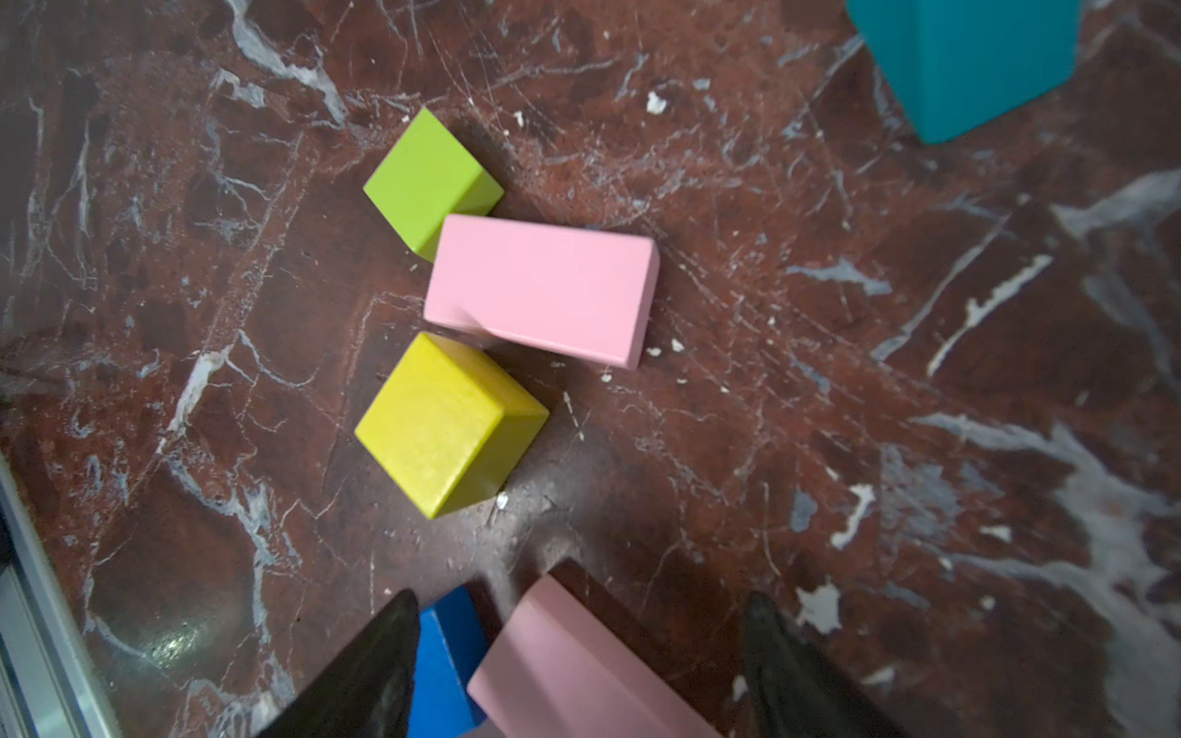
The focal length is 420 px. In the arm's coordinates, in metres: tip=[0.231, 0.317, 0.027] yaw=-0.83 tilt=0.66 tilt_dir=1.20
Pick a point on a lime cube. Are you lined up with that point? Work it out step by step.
Lime cube: pixel (431, 182)
Going straight down, the gripper lands at: (594, 581)
Gap right in the picture ≈ -0.043 m
Gap up in the picture ≈ 0.104 m
Picture right, in the arm's axes = (cos(yaw), sin(yaw)) = (cos(-0.83), sin(-0.83)) = (0.675, -0.738)
Picture up, in the arm's axes = (-sin(yaw), cos(yaw)) = (0.738, 0.675)
Move = gap right × picture right + gap up × picture up = -0.043 × (0.675, -0.738) + 0.104 × (0.738, 0.675) = (0.048, 0.102) m
Goal = tip + move = (0.231, 0.317) + (0.048, 0.102) = (0.279, 0.419) m
Distance to move = √(0.048² + 0.102²) = 0.113 m
Lined up (within 0.02 m)? 0.113 ≥ 0.02, so no
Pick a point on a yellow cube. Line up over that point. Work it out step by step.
Yellow cube: pixel (448, 422)
Going straight down, the gripper lands at: (594, 581)
Gap right in the picture ≈ -0.025 m
Gap up in the picture ≈ 0.039 m
Picture right, in the arm's axes = (cos(yaw), sin(yaw)) = (cos(-0.83), sin(-0.83)) = (0.675, -0.738)
Picture up, in the arm's axes = (-sin(yaw), cos(yaw)) = (0.738, 0.675)
Move = gap right × picture right + gap up × picture up = -0.025 × (0.675, -0.738) + 0.039 × (0.738, 0.675) = (0.012, 0.045) m
Goal = tip + move = (0.231, 0.317) + (0.012, 0.045) = (0.243, 0.362) m
Distance to move = √(0.012² + 0.045²) = 0.047 m
Lined up before the move (within 0.02 m)? 0.047 ≥ 0.02, so no
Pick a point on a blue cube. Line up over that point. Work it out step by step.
Blue cube: pixel (445, 658)
Going straight down, the gripper lands at: (594, 581)
Gap right in the picture ≈ -0.036 m
Gap up in the picture ≈ -0.017 m
Picture right, in the arm's axes = (cos(yaw), sin(yaw)) = (cos(-0.83), sin(-0.83)) = (0.675, -0.738)
Picture up, in the arm's axes = (-sin(yaw), cos(yaw)) = (0.738, 0.675)
Move = gap right × picture right + gap up × picture up = -0.036 × (0.675, -0.738) + (-0.017) × (0.738, 0.675) = (-0.037, 0.015) m
Goal = tip + move = (0.231, 0.317) + (-0.037, 0.015) = (0.194, 0.332) m
Distance to move = √((-0.037)² + 0.015²) = 0.040 m
Lined up before the move (within 0.02 m)? 0.040 ≥ 0.02, so no
